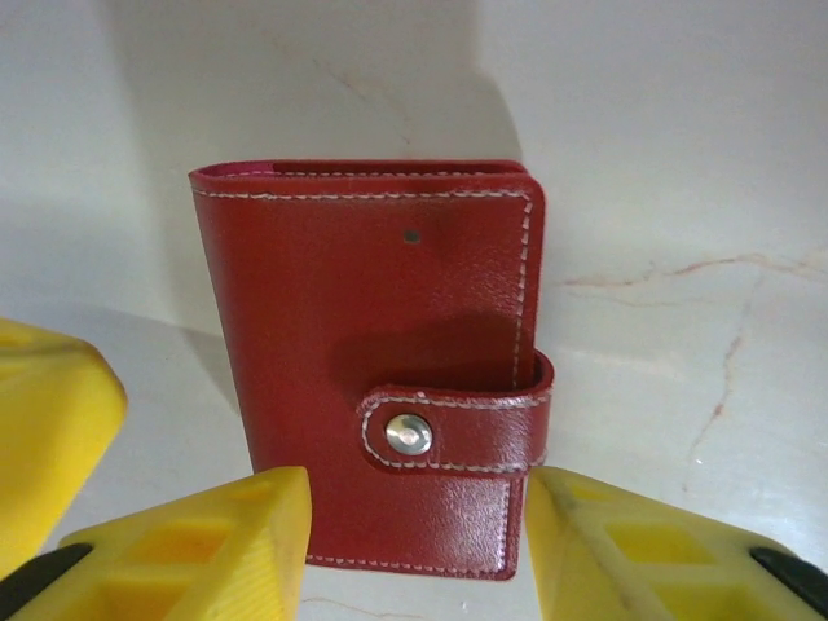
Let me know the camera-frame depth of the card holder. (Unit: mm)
102 mm
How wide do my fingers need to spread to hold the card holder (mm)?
72 mm
